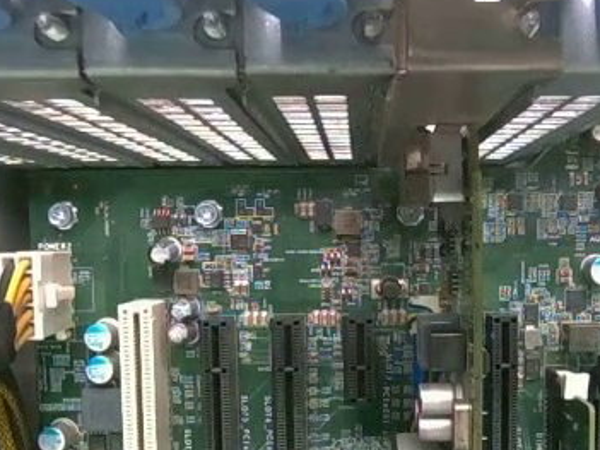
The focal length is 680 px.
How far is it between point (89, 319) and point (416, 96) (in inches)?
5.38

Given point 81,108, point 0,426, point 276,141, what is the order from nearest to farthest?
1. point 81,108
2. point 276,141
3. point 0,426

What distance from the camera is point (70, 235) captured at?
0.20 metres

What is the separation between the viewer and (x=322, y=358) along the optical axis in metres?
0.20

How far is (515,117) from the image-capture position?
0.12 m

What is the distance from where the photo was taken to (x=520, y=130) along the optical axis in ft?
0.44

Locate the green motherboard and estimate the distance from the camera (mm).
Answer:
(272, 240), 199 mm

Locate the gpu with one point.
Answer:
(470, 380)

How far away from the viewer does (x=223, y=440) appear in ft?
0.65

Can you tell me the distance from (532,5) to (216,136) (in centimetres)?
7.6

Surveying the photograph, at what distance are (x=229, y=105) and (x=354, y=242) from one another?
9.3cm

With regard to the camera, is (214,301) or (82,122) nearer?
(82,122)

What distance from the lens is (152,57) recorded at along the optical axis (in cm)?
9.2

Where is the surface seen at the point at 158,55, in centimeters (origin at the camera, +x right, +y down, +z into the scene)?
(-1.8, -2.2, 9.1)

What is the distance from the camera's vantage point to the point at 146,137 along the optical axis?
0.477 feet

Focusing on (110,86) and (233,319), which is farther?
(233,319)

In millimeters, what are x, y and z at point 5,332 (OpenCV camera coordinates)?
(-66, 25, 160)

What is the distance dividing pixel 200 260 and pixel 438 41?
12.6 centimetres

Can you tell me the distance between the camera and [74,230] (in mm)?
204
